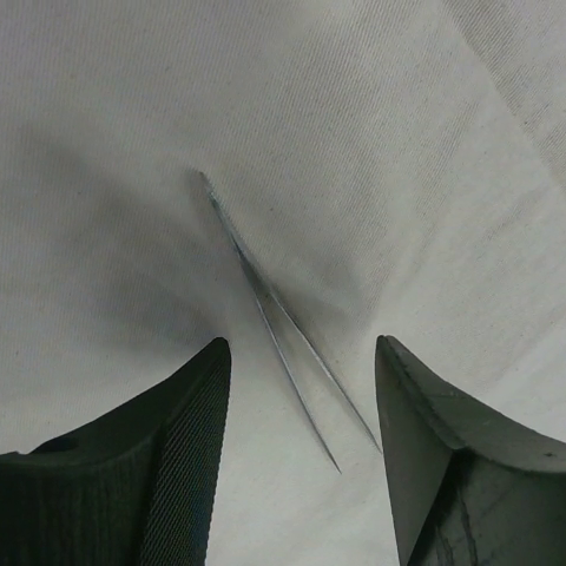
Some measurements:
The distance from the fingertips to the beige cloth wrap at column 31, row 143 is 3.4 in.
